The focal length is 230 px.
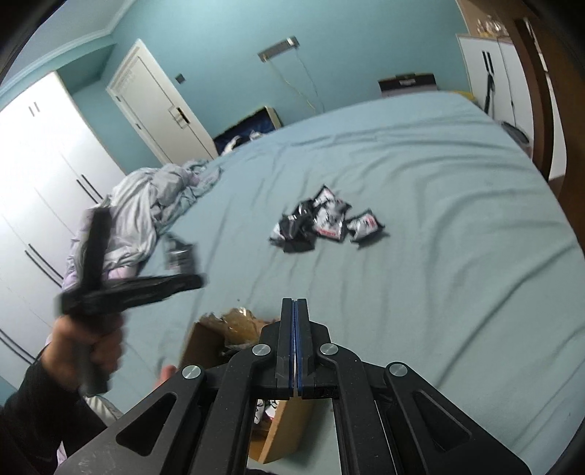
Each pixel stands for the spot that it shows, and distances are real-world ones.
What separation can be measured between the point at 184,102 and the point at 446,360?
2.605 meters

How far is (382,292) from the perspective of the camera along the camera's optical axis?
27.7 cm

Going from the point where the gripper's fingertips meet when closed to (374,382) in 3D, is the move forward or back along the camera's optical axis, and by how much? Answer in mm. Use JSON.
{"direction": "back", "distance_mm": 65}

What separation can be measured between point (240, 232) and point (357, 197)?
0.277m

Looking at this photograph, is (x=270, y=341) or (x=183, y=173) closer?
(x=270, y=341)

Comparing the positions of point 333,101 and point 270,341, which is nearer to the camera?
point 270,341

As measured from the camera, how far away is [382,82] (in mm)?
1170

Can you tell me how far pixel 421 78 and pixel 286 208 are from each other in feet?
4.872

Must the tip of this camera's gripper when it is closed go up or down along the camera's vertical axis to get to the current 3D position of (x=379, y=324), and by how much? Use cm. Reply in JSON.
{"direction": "down", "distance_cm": 5.7}

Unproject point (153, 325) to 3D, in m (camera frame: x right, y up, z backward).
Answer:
(-0.342, -0.191, -0.457)

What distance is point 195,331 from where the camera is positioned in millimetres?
290

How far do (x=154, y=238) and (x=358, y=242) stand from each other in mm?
776

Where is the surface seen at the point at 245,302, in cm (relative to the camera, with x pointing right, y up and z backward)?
(-7.9, -9.4, -37.7)

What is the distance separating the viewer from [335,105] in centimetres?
151.9

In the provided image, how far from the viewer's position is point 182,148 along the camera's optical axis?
228.5cm

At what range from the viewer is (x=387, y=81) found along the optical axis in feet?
3.770

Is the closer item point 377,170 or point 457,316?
point 457,316

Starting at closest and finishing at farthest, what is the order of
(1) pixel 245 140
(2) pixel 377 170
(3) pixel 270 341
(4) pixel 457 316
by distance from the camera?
(3) pixel 270 341 → (4) pixel 457 316 → (2) pixel 377 170 → (1) pixel 245 140

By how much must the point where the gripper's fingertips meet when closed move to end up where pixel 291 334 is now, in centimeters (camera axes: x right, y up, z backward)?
(-0.1, -0.1, 3.6)

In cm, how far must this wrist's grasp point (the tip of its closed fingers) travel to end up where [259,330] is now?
12.0

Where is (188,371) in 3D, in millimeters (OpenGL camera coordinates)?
(-35, -42, -63)

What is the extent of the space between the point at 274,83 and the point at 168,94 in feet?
3.947

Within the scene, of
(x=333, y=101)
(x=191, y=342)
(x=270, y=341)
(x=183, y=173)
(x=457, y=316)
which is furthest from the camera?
(x=333, y=101)

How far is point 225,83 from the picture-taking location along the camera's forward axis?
155.8 cm

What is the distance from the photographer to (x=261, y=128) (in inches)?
68.32

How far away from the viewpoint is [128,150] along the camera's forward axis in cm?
208.4

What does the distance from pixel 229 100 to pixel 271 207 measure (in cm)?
179.2
